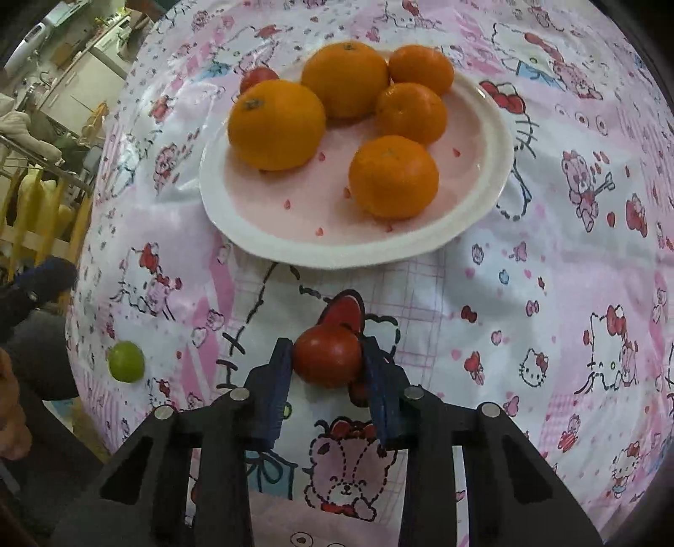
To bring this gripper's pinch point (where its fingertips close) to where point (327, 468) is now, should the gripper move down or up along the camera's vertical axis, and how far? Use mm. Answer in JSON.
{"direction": "down", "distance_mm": 63}

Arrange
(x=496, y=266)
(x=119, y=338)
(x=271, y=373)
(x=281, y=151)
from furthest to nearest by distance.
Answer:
(x=119, y=338) > (x=281, y=151) > (x=496, y=266) > (x=271, y=373)

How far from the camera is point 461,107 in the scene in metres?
0.127

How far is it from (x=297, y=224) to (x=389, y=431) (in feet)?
0.367

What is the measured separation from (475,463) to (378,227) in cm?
11.1

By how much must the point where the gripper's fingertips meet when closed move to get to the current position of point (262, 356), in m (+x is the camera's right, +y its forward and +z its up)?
(-0.037, 0.009, -0.006)

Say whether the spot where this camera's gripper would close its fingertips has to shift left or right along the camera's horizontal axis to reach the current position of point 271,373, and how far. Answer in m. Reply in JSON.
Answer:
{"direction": "left", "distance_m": 0.022}

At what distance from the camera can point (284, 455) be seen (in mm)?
118

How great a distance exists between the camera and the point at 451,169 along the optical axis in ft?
0.425

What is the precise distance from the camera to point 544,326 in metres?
0.098

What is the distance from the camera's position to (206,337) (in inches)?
5.79

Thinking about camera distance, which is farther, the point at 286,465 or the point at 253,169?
the point at 253,169

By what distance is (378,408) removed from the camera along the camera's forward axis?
7.7 cm

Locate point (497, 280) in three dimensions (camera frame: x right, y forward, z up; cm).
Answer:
(8.6, 11.1, 0.0)

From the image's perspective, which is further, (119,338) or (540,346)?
(119,338)

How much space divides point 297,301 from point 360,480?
0.104 meters

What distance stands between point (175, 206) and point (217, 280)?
0.078m

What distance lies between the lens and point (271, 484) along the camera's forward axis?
0.112 meters

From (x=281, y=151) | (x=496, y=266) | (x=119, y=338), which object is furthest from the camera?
(x=119, y=338)

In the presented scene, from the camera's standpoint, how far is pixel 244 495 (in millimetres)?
44

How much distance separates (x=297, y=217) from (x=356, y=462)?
138mm

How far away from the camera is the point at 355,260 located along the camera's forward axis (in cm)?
10.5

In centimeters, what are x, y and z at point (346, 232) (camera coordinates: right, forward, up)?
(1.0, 13.2, 2.5)

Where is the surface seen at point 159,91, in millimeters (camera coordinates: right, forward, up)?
(-209, 208, 237)

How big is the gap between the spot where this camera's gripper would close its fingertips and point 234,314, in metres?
0.061

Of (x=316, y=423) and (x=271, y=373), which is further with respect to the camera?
(x=316, y=423)

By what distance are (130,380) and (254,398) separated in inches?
5.38
